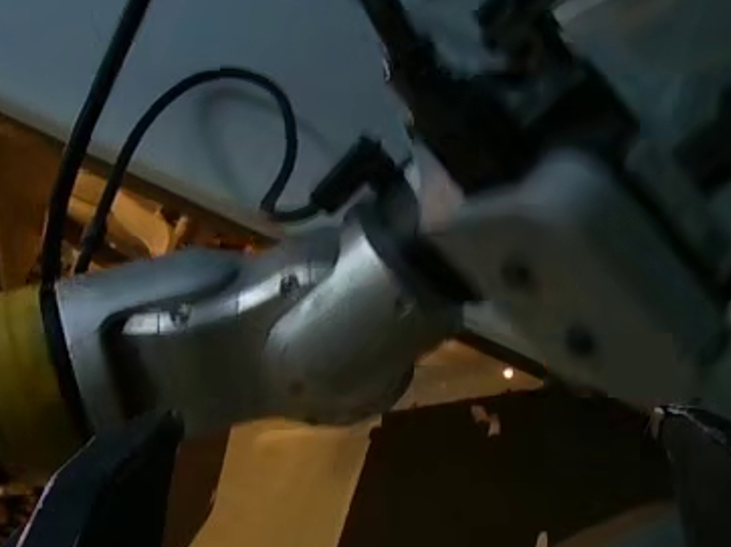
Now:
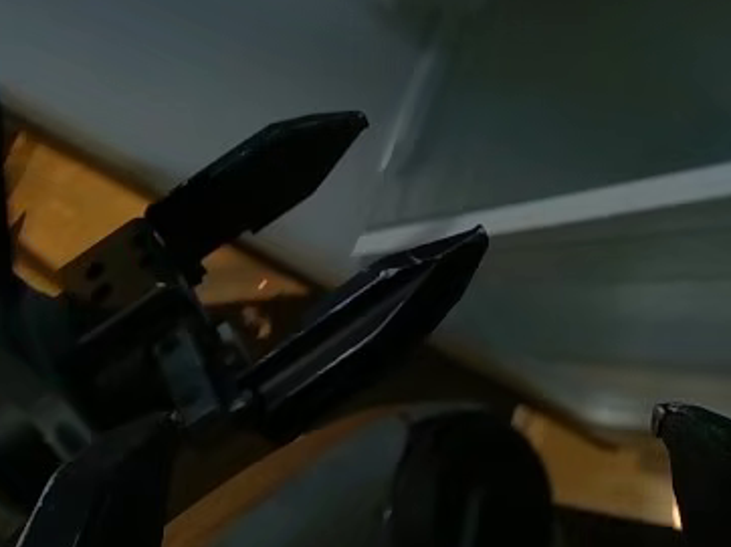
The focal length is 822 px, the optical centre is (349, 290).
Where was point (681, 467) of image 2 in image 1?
on the gripper
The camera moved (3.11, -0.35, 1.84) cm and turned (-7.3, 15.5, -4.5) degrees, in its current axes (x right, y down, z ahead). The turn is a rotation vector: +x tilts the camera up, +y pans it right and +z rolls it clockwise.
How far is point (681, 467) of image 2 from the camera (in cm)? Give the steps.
Match in image 1: it moves with the camera, so can't triangulate
Estimated depth ≈ 10.4 cm
